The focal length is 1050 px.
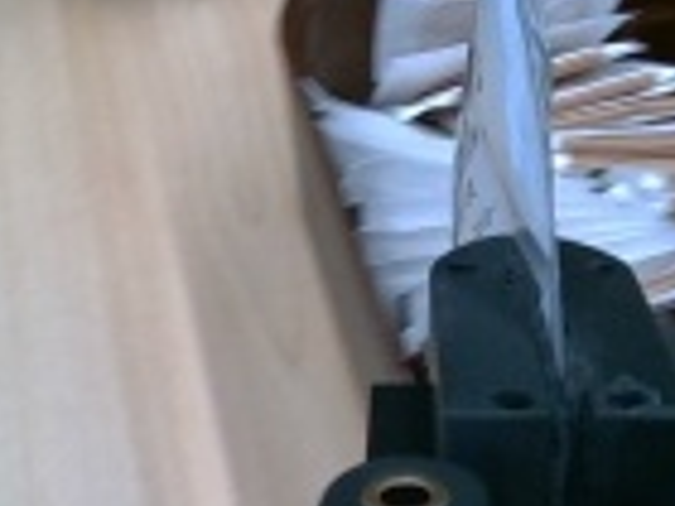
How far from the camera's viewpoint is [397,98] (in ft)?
0.92

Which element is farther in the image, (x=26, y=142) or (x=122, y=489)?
(x=26, y=142)

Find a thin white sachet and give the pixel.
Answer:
(508, 84)

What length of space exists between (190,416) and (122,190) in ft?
0.26

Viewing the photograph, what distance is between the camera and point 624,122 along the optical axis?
0.27 metres

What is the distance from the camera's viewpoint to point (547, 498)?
0.08 metres

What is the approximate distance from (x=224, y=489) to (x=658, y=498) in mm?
181

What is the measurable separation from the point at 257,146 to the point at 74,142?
54mm

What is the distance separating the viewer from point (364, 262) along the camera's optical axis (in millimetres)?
211

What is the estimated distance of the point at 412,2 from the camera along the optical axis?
0.28 meters

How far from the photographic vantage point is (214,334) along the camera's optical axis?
0.28 m

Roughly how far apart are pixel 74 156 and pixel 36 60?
0.153 feet

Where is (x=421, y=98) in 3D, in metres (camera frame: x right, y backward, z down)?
(0.023, -0.279, -0.041)

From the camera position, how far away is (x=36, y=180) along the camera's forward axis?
31.1 cm

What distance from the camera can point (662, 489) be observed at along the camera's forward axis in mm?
78

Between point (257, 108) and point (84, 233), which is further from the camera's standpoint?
point (257, 108)

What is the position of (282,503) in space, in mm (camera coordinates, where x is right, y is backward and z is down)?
(-12, -244, 58)
